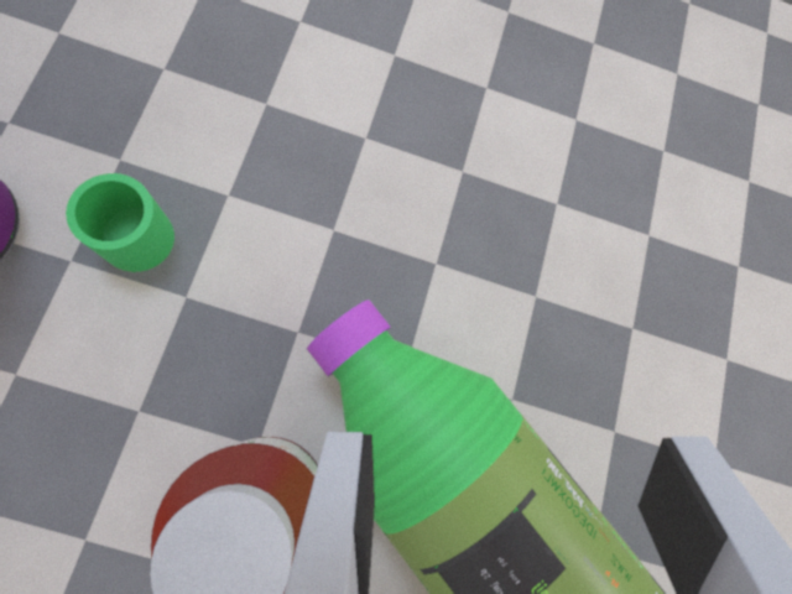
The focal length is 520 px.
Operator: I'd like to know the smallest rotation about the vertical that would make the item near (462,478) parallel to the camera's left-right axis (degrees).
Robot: 51
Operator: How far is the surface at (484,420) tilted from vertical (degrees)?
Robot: 64
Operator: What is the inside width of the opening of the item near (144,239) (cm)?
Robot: 2.4
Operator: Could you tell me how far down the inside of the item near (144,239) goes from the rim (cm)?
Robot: 2.6
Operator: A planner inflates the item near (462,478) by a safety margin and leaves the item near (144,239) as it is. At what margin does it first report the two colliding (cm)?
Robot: 7.6
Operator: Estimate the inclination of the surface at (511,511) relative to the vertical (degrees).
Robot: 85
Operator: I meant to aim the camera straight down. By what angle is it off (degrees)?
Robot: 15
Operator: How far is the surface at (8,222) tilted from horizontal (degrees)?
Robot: 90
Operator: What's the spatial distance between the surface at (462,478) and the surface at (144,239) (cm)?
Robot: 14.6
